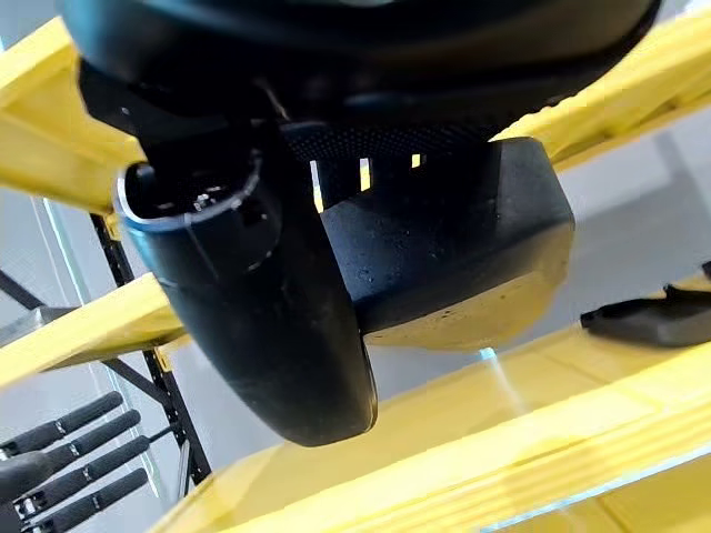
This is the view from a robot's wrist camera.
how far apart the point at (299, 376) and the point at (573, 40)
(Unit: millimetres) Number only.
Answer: 81
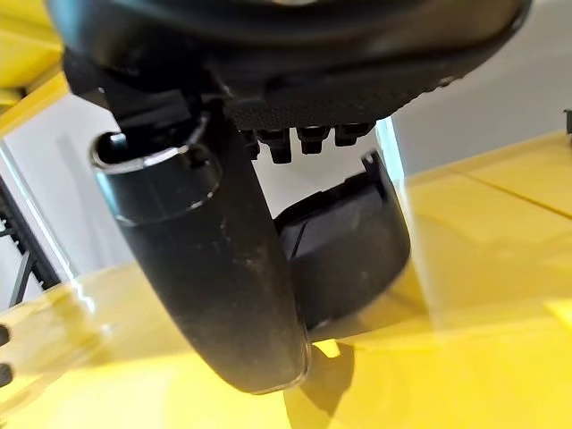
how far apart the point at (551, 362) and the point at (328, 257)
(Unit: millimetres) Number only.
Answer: 78
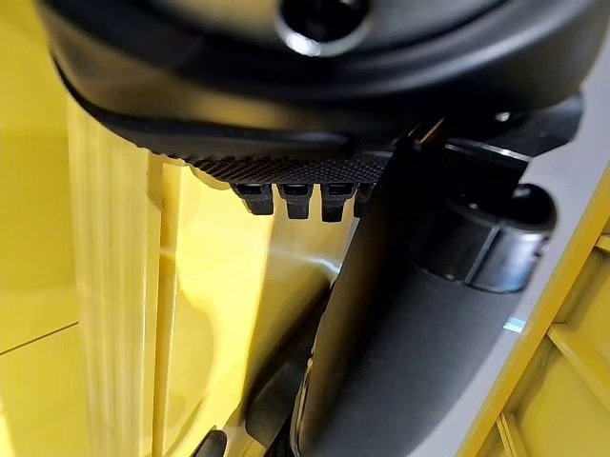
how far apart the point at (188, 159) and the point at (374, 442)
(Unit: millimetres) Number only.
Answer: 96
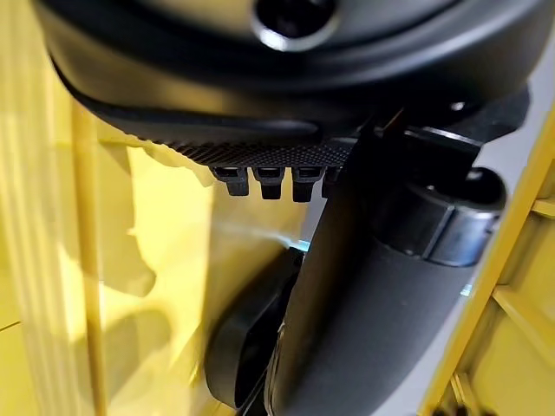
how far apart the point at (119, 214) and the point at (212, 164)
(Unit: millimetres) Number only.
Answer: 77
